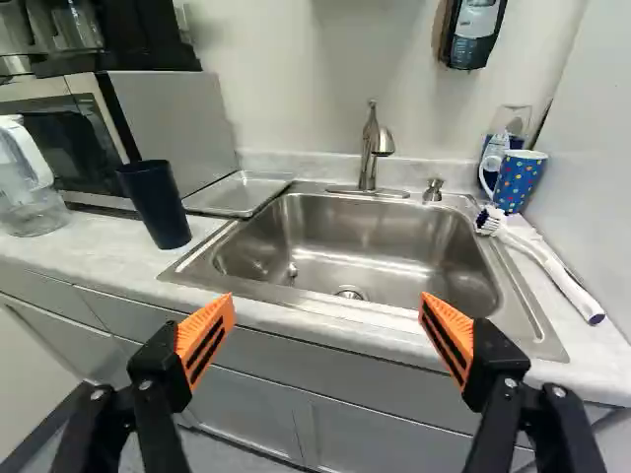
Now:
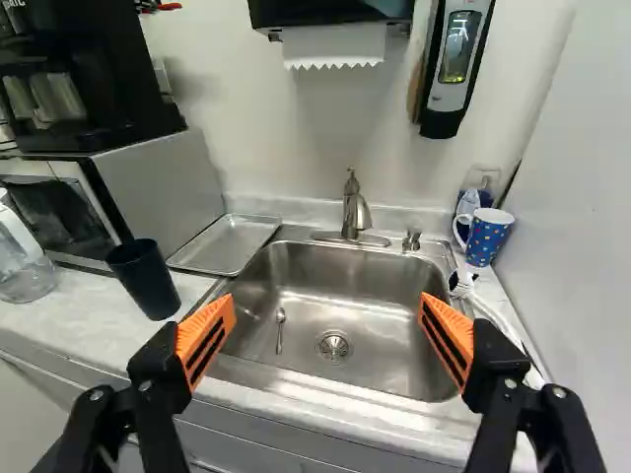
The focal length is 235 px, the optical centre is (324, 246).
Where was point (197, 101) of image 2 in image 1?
[214, 48]
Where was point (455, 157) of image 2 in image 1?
[480, 101]
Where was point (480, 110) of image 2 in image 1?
[508, 49]
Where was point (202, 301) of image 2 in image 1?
[212, 236]
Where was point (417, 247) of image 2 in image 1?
[438, 199]
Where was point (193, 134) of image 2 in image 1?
[208, 75]
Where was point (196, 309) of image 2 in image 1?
[206, 246]
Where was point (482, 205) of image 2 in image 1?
[512, 146]
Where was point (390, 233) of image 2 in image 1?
[409, 187]
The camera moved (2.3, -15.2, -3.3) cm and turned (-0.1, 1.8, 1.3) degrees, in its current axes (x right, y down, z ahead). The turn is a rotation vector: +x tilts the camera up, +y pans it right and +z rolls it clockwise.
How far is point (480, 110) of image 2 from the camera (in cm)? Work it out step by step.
Same point in image 1: (508, 49)
Lens distortion: too large to triangulate
Depth by eye ≈ 59.5 cm
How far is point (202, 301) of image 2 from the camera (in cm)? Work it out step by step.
Same point in image 1: (212, 236)
Lens distortion: small
Corrected for the turn = (212, 236) rotated by (0.1, -1.8, -1.3) degrees = (203, 238)
Shift in y = 238 − 301 = -63 px
Pixels from centre = 238 − 246 = -8 px
Depth = (focal length × move down − pixels from centre × move ahead) / shift = (235 × (-15.2) − (-8) × (-3.3)) / (-63) = (-3572 − 26.4) / (-63) = -3598.4 / (-63) = 57.1 cm
